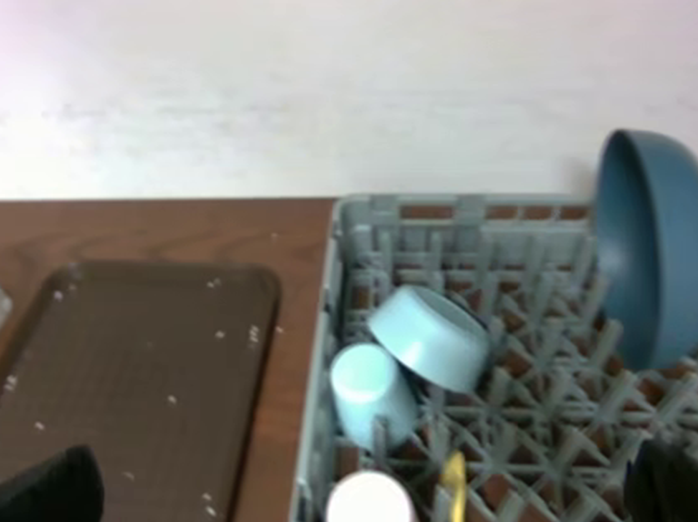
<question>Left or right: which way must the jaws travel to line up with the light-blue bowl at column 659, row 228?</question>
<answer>right</answer>
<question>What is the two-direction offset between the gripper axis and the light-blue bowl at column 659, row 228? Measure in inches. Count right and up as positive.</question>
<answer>8.0, -1.5</answer>
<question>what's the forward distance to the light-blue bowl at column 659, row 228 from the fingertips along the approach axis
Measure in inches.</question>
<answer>10.7</answer>
